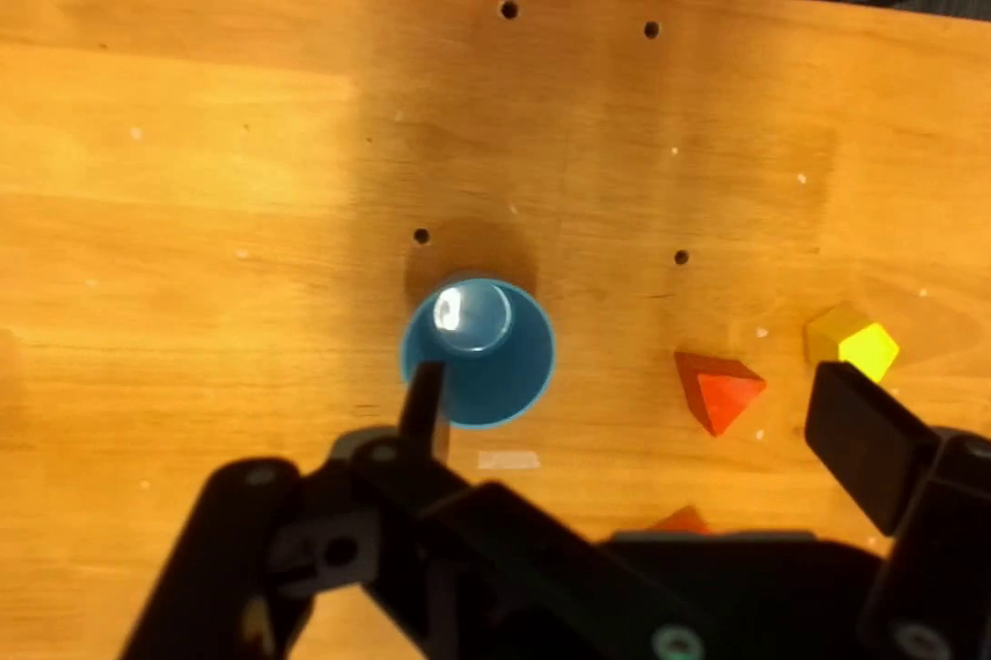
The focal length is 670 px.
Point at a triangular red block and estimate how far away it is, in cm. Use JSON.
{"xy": [726, 395], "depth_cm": 41.8}
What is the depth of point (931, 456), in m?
0.124
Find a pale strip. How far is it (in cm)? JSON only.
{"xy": [509, 458], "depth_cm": 44.7}
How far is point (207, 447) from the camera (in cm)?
41.4
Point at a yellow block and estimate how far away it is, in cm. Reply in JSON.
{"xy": [847, 346], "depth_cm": 42.7}
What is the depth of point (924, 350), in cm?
44.9
